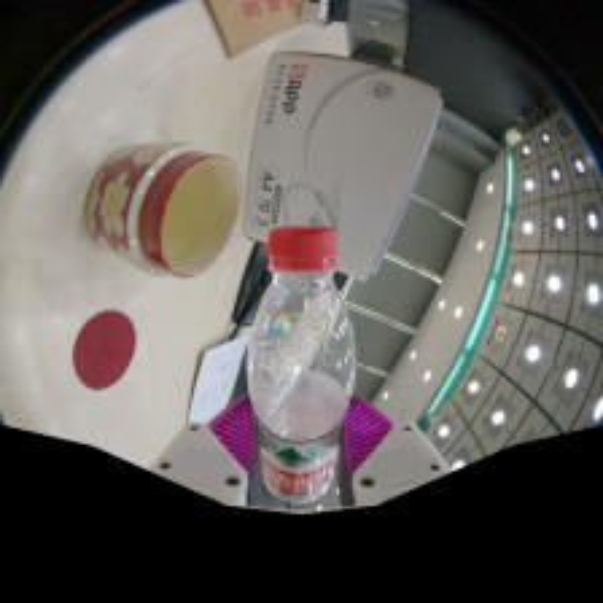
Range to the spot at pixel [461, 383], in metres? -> ~2.47 m
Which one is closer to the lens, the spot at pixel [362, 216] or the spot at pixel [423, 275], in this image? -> The spot at pixel [362, 216]
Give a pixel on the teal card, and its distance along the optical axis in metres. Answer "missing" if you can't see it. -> missing
